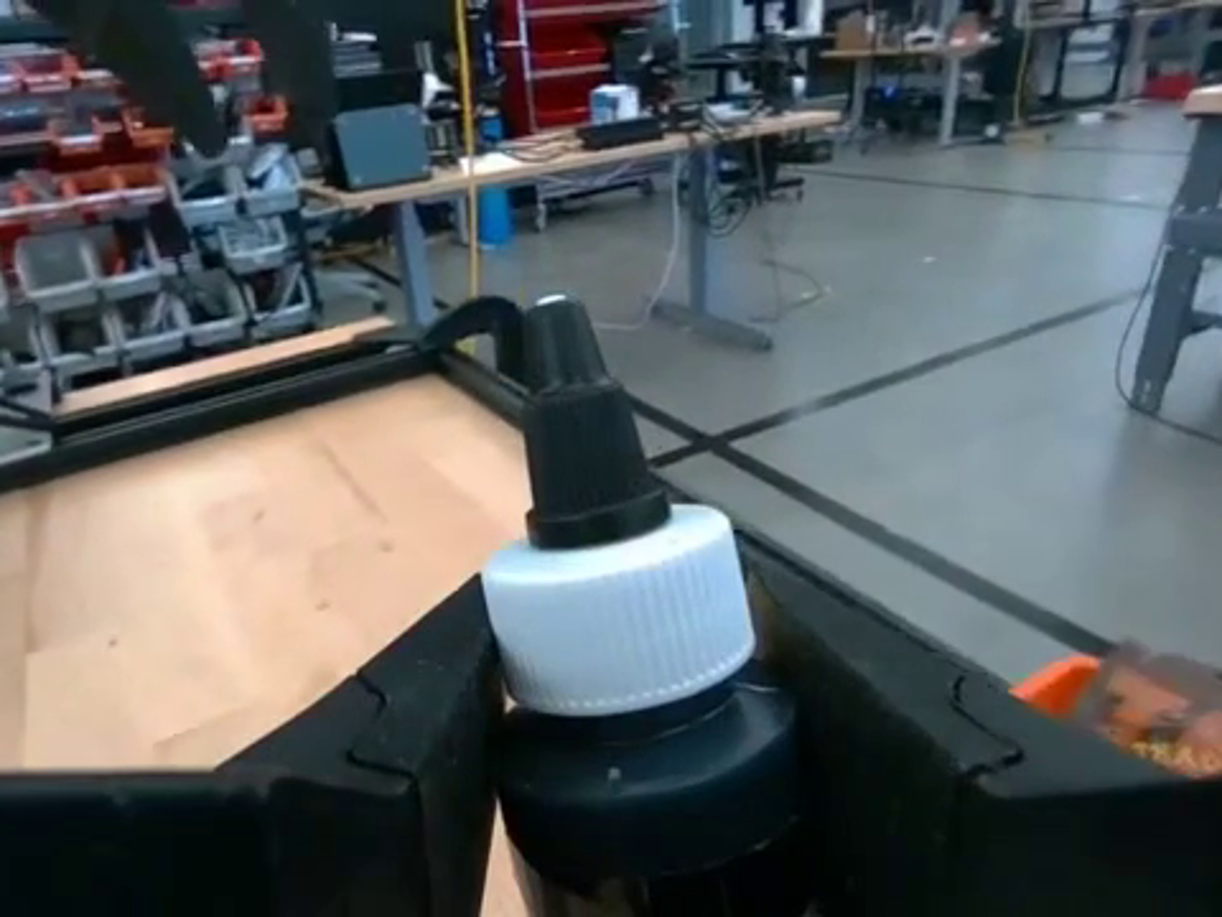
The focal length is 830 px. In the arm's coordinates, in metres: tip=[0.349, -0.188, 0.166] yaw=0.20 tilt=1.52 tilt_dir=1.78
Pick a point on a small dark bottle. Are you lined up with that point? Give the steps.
Small dark bottle: pixel (614, 599)
Where the gripper would land if lowered straight down: (623, 601)
Offset right in the image ≈ -0.002 m
Offset up in the image ≈ -0.024 m
Image right, in the arm's axes = (cos(yaw), sin(yaw)) = (cos(0.20), sin(0.20)) = (0.980, 0.199)
Image up, in the arm's axes = (-sin(yaw), cos(yaw)) = (-0.199, 0.980)
Move = offset right × image right + offset up × image up = -0.002 × (0.980, 0.199) + (-0.024) × (-0.199, 0.980) = (0.003, -0.024) m
New position = tip + move = (0.349, -0.188) + (0.003, -0.024) = (0.352, -0.212) m
Distance to move = √(0.003² + (-0.024)²) = 0.024 m
Lined up (within 0.02 m)? 0.024 ≥ 0.02, so no
